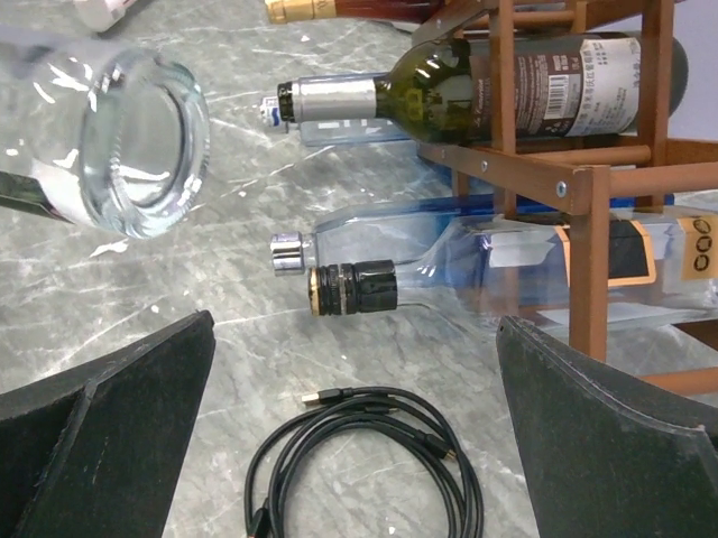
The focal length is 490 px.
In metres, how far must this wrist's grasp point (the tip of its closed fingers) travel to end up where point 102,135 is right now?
0.14

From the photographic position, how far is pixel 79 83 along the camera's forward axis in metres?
0.20

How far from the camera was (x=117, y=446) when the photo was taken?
0.319 ft

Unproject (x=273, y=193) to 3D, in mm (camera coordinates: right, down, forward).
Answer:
(-87, -77, 497)

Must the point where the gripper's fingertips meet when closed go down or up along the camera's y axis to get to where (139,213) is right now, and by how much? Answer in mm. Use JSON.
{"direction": "up", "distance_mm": 45}

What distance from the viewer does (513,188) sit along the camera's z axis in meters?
0.27

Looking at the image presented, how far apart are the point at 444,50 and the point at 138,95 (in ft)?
0.71

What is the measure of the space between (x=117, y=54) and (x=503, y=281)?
213mm

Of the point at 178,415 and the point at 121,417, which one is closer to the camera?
the point at 121,417

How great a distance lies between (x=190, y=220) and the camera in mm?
479

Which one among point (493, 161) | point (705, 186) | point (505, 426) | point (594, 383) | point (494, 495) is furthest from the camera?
point (505, 426)

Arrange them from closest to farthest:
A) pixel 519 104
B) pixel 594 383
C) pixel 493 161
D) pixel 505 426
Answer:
pixel 594 383 < pixel 493 161 < pixel 519 104 < pixel 505 426

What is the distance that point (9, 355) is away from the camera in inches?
16.09

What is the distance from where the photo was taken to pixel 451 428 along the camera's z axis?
0.38 metres

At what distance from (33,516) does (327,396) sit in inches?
12.25

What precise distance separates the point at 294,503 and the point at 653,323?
0.884 feet

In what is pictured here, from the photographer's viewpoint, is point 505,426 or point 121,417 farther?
point 505,426

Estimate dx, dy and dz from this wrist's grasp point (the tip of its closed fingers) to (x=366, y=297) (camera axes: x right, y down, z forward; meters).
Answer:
(0.006, -0.002, 0.117)

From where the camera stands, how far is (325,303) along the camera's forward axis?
26.4 cm

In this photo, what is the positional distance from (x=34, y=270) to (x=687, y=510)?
1.696 ft

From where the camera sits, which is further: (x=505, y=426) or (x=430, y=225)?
(x=505, y=426)

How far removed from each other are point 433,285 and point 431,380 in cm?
15.9

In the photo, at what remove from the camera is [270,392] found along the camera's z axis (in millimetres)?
395

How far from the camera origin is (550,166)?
22.9 cm

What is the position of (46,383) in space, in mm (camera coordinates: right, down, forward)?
(-60, 22, 95)

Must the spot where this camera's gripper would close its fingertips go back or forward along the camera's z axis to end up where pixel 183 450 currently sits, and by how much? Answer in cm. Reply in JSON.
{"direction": "back", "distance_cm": 1.9}

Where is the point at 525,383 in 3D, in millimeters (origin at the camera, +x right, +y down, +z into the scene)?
(42, 29, 121)
